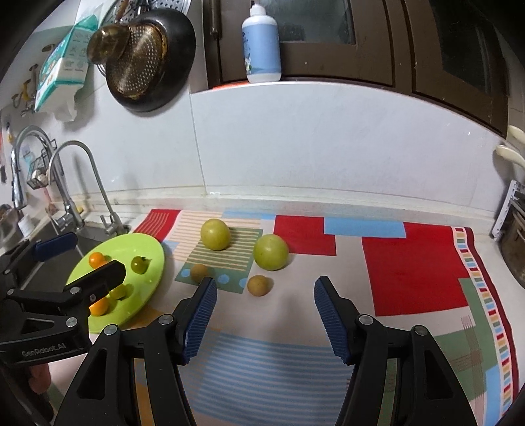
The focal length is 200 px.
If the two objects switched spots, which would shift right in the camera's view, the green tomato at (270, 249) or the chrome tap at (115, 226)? the chrome tap
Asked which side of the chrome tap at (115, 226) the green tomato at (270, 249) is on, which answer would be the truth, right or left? right
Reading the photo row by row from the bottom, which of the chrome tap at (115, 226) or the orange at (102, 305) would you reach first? the orange
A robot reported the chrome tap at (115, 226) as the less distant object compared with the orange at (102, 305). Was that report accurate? no
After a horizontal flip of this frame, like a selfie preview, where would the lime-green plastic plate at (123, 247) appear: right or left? right
